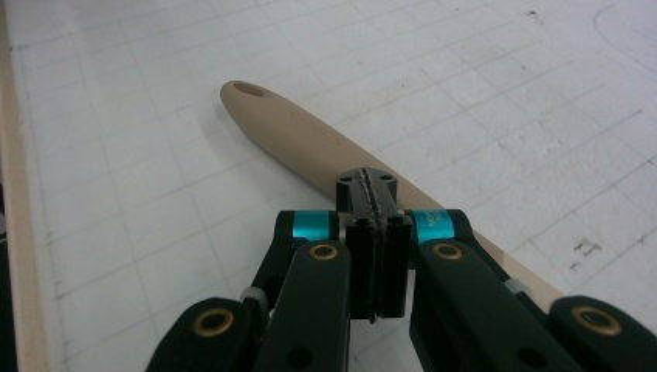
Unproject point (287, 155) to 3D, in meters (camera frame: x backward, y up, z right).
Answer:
(-0.114, 0.010, -0.014)

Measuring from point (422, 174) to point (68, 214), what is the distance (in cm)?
12.9

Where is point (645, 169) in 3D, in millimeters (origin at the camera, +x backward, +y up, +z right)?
(-134, 6, 127)

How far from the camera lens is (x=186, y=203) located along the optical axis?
4.76 inches

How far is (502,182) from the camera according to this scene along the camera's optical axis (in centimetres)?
12.9

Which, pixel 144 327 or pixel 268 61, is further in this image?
pixel 268 61

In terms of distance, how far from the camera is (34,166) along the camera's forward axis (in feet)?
0.42

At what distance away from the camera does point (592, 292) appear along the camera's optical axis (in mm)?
107

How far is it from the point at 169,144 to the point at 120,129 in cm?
2.4

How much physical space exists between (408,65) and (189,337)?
15.3cm

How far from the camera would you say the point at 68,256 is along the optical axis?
0.11 metres

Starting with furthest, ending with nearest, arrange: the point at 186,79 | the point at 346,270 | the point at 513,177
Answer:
the point at 186,79, the point at 513,177, the point at 346,270

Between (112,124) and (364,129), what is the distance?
0.11 meters

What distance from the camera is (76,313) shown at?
0.329ft

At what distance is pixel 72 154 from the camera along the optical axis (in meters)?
0.13

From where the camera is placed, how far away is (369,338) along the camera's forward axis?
3.87 inches

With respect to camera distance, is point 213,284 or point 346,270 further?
point 213,284

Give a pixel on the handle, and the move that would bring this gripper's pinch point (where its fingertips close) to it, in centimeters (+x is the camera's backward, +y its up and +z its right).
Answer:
(310, 143), offset (0.3, 2.0, -1.5)
